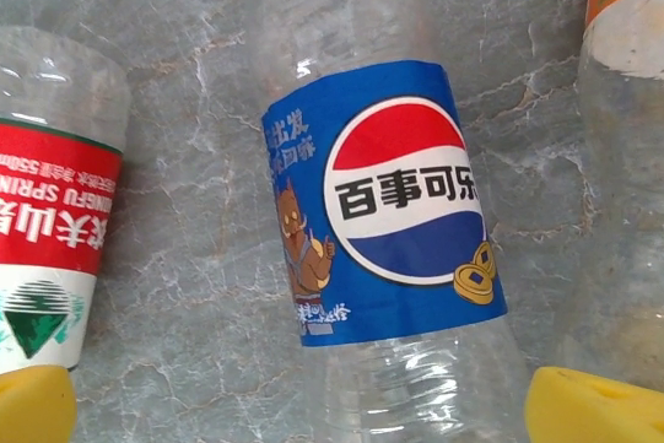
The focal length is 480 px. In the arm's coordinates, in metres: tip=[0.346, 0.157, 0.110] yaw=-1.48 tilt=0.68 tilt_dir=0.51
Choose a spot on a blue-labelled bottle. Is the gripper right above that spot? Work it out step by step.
Blue-labelled bottle: pixel (404, 200)
Going straight down, the gripper lands at: (345, 359)
Gap right in the picture ≈ 0.018 m
Gap up in the picture ≈ 0.043 m
Picture right, in the arm's axes = (cos(yaw), sin(yaw)) = (cos(-1.48), sin(-1.48)) = (0.091, -0.996)
Picture up, in the arm's axes = (-sin(yaw), cos(yaw)) = (0.996, 0.091)
Move = gap right × picture right + gap up × picture up = 0.018 × (0.091, -0.996) + 0.043 × (0.996, 0.091) = (0.044, -0.014) m
New position = tip + move = (0.346, 0.157) + (0.044, -0.014) = (0.390, 0.143) m
Distance to move = √(0.044² + (-0.014)²) = 0.046 m
Lined up (within 0.02 m)? 0.046 ≥ 0.02, so no
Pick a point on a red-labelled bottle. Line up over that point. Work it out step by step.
Red-labelled bottle: pixel (17, 237)
Going straight down, the gripper lands at: (345, 359)
Gap right in the picture ≈ -0.117 m
Gap up in the picture ≈ 0.038 m
Picture right, in the arm's axes = (cos(yaw), sin(yaw)) = (cos(-1.48), sin(-1.48)) = (0.091, -0.996)
Picture up, in the arm's axes = (-sin(yaw), cos(yaw)) = (0.996, 0.091)
Move = gap right × picture right + gap up × picture up = -0.117 × (0.091, -0.996) + 0.038 × (0.996, 0.091) = (0.027, 0.120) m
New position = tip + move = (0.346, 0.157) + (0.027, 0.120) = (0.373, 0.277) m
Distance to move = √(0.027² + 0.120²) = 0.123 m
Lined up before the move (within 0.02 m)? 0.123 ≥ 0.02, so no
